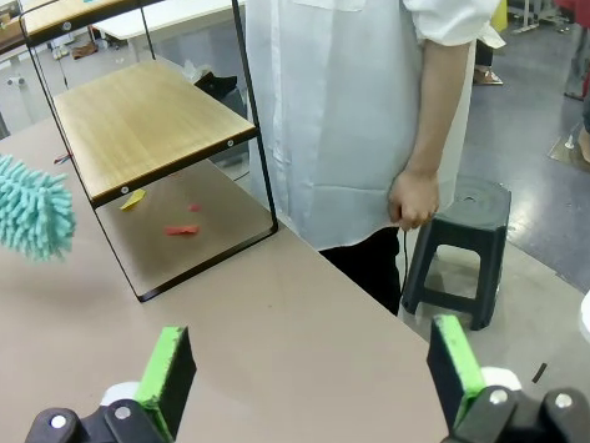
Operator: What is the true 3D distance from the point at <533, 251> to the point at <296, 355> (inches)?
Robot: 60.6 inches
Operator: What is the true 3D distance from the point at <374, 181> to the person located at <354, 41> (inches)?
Robot: 9.3 inches
Operator: What is the true 3D distance from the point at <558, 192> to the point at <536, 45> (inches)?
Robot: 92.0 inches
Operator: What is the true 3D distance from the point at <336, 384> to the point at <171, 227> (inches)?
Robot: 13.5 inches
Operator: Tell me how much more distant the person located at <354, 41> is than the point at <336, 384>. [inches]
Robot: 6.5 inches
Operator: What's the distance from my viewpoint to the point at <374, 181> (inches)?
Robot: 28.7 inches
